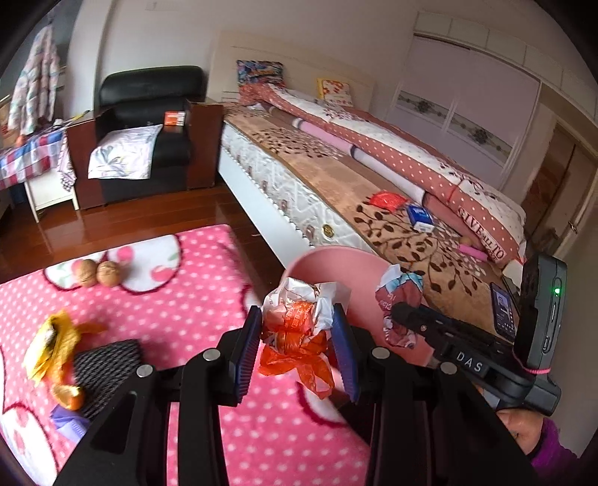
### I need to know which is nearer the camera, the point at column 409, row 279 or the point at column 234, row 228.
the point at column 409, row 279

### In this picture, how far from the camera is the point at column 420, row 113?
around 214.6 cm

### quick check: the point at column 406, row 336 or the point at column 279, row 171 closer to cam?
the point at column 406, row 336

